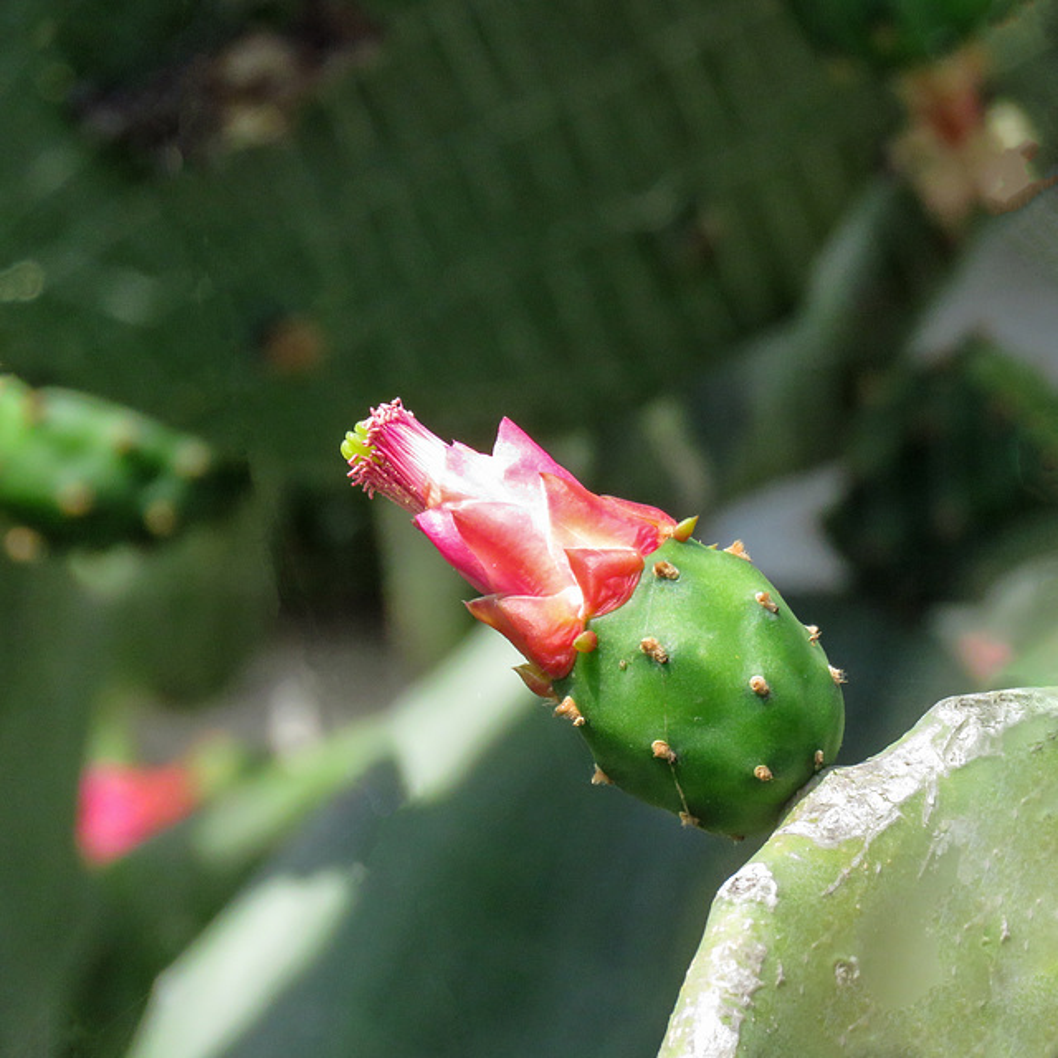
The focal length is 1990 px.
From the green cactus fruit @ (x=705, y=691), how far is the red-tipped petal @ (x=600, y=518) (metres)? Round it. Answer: Approx. 0.03m
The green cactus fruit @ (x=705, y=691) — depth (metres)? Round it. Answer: Approx. 0.25m
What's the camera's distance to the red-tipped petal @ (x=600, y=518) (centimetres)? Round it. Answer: Approx. 26cm
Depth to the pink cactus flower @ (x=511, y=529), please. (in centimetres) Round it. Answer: Approx. 26cm
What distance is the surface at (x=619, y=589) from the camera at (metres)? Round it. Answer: Approx. 0.25m
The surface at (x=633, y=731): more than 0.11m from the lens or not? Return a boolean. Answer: True
